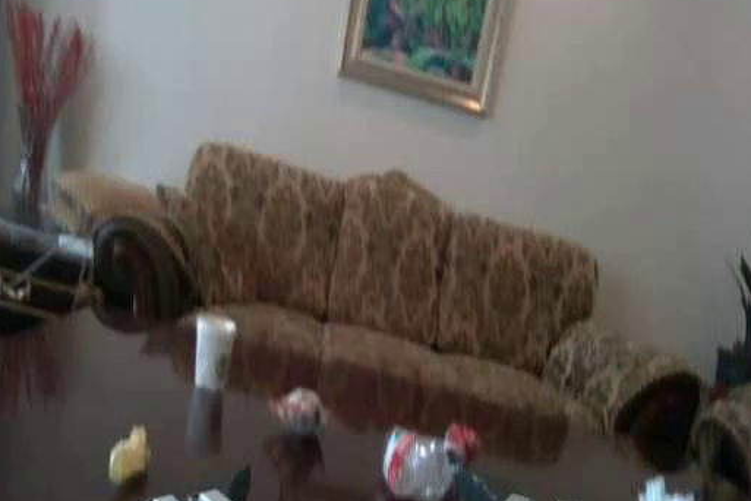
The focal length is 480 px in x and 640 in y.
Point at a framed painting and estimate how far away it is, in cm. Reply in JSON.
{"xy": [423, 24], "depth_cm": 252.4}
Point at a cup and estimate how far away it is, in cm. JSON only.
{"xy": [210, 365], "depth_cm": 90.1}
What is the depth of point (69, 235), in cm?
211.1
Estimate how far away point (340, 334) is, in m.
2.02
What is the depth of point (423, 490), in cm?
70.8
